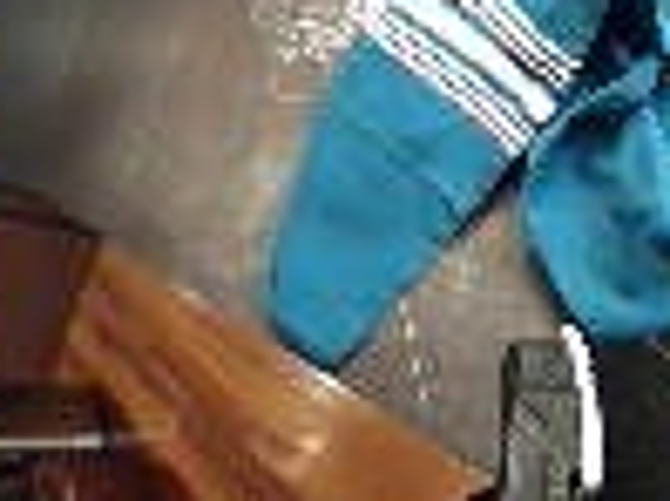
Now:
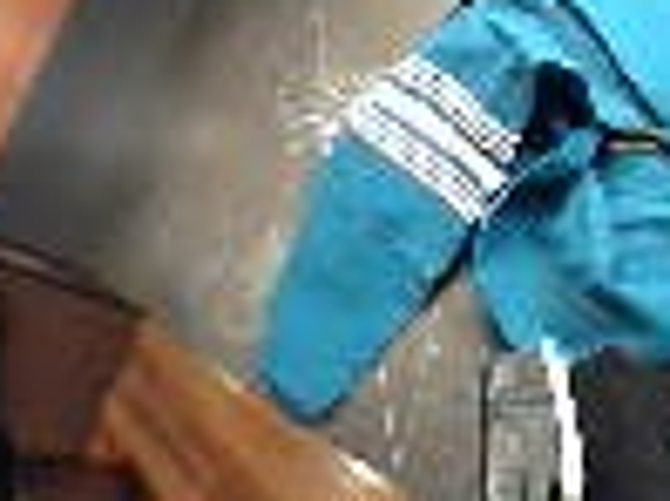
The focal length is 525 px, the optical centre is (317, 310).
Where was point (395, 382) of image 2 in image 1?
[421, 326]
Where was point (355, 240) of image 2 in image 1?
[373, 165]
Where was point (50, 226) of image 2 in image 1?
[3, 153]
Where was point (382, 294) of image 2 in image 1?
[407, 227]
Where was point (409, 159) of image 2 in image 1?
[441, 78]
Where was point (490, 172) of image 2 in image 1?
[540, 99]
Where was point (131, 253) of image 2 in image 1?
[98, 179]
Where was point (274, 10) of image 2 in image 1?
out of view
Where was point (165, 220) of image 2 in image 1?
[134, 140]
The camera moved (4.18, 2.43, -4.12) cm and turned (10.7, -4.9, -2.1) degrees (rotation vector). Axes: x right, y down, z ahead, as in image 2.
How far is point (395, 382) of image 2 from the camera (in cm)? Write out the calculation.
Same point in image 1: (421, 326)
Lens distortion: small
Without the rotation = (421, 326) rotated by (-10.7, 4.9, 2.1) degrees = (469, 432)
Parallax in x = 469 − 395 = 74 px
Pixels from centre = 469 − 317 = 152 px
Depth = (focal length × move right − pixels from centre × move ahead) ÷ parallax = (525 × 4.18 − 152 × (-4.12)) ÷ 74 = (2194.5 − (-626.24)) ÷ 74 = 2820.74 ÷ 74 = 38.1 cm
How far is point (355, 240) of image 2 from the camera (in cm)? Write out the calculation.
Same point in image 1: (373, 165)
Lens distortion: small
Without the rotation = (373, 165) rotated by (-10.7, 4.9, 2.1) degrees = (420, 268)
Parallax in x = 420 − 355 = 65 px
Pixels from centre = 420 − 317 = 103 px
Depth = (focal length × move right − pixels from centre × move ahead) ÷ parallax = (525 × 4.18 − 103 × (-4.12)) ÷ 65 = (2194.5 − (-424.36)) ÷ 65 = 2618.86 ÷ 65 = 40.3 cm
